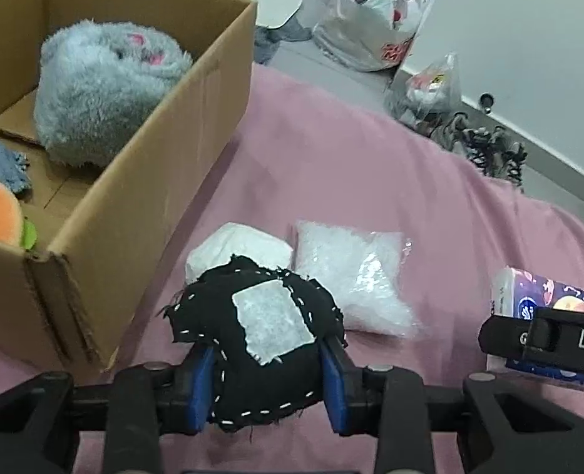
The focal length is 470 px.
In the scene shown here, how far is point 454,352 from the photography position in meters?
0.237

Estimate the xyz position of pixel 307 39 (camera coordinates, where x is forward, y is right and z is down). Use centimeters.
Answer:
(128.7, 5.1, -58.4)

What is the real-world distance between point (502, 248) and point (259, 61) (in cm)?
98.1

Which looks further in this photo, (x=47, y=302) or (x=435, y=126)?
(x=435, y=126)

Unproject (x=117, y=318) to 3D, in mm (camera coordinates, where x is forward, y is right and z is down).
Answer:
(157, -62, 29)

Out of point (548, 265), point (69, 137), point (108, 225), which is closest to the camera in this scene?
point (108, 225)

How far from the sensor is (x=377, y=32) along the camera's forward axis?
1.126 meters

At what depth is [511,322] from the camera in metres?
0.165

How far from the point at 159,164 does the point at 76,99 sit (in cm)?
7.4

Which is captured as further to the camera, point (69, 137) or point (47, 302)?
point (69, 137)

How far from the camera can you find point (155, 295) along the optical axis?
21.1 centimetres

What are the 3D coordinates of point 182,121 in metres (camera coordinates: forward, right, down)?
(0.173, -0.042, -0.045)

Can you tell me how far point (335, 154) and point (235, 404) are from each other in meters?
0.215

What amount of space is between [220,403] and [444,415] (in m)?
0.063

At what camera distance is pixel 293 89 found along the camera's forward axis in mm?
340

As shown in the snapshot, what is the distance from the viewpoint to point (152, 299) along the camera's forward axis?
0.210 meters

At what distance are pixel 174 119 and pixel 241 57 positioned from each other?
8.2cm

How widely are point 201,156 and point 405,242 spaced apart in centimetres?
13.3

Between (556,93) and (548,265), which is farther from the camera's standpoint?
(556,93)

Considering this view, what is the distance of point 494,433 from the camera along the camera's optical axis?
0.071m

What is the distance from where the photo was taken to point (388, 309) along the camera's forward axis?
0.219 metres

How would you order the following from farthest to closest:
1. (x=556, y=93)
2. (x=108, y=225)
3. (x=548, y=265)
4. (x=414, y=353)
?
(x=556, y=93) > (x=548, y=265) > (x=414, y=353) > (x=108, y=225)

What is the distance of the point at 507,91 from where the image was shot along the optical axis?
1.146 meters
